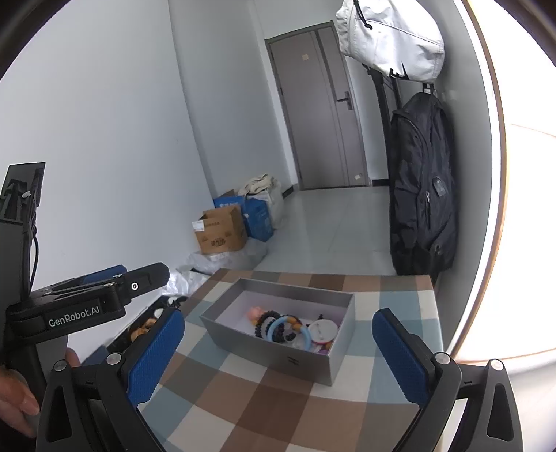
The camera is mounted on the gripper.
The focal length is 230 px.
point <274, 86> depth from viewpoint (inches)	90.8
Euclidean point <359, 350>–point <458, 161> (inches)	16.4
point <458, 161> or point <86, 217> nearer camera	point <458, 161>
measured depth of point <284, 238> (inches)	63.1
point <359, 350> camera range (inches)	9.3
